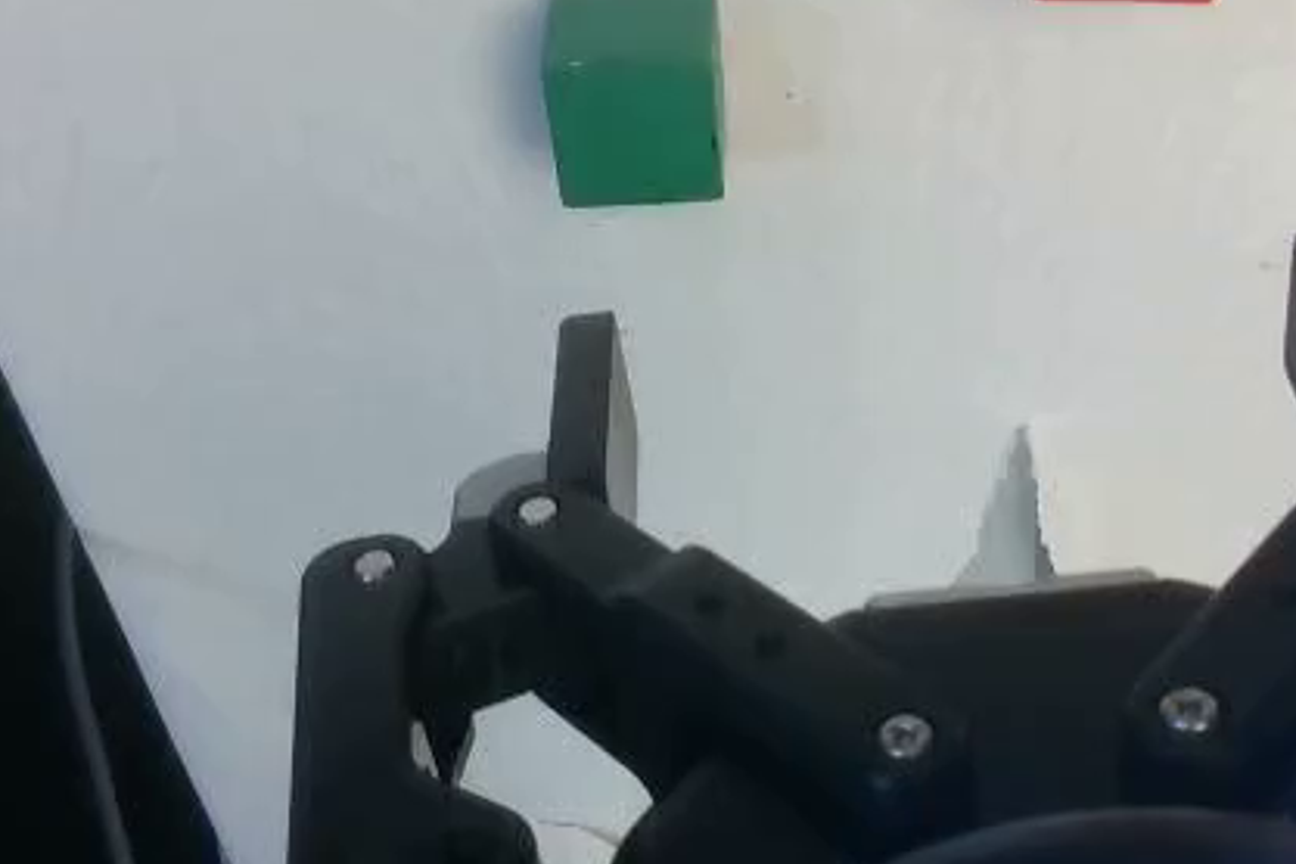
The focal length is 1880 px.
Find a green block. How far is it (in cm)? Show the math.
Location: (635, 45)
Endpoints: (546, 95), (720, 86)
Size in pixels = √((720 - 546)² + (95 - 86)²) = 174 px
True size ≈ 5.0 cm
Distance from the camera = focal length × true size / size in pixels = 1880 × 5.0 / 174 = 54.0 cm
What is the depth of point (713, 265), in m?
0.65
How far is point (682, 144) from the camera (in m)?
0.56
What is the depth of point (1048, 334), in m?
0.66
